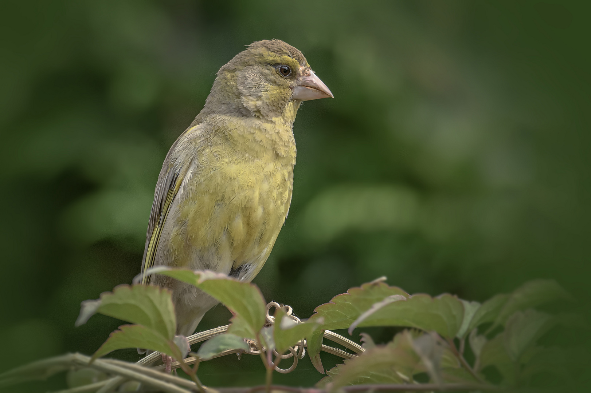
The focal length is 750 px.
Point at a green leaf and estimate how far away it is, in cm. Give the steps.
Position in the image: (224, 293)
Endpoints: (150, 269), (263, 313)
Span in the image = √((263 - 150)² + (313 - 269)²) = 121 px
Real span ≈ 3.6 cm
Distance = focal length × real span / span in the image = 750 × 3.6 / 121 = 22.3 cm
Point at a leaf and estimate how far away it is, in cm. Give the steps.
Position in the image: (421, 314)
Endpoints: (359, 324), (462, 313)
Span in the image = √((462 - 359)² + (324 - 313)²) = 104 px
Real span ≈ 3.1 cm
Distance = focal length × real span / span in the image = 750 × 3.1 / 104 = 22.4 cm
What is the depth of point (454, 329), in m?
0.226
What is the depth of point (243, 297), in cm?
22.1
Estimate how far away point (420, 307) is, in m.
0.225
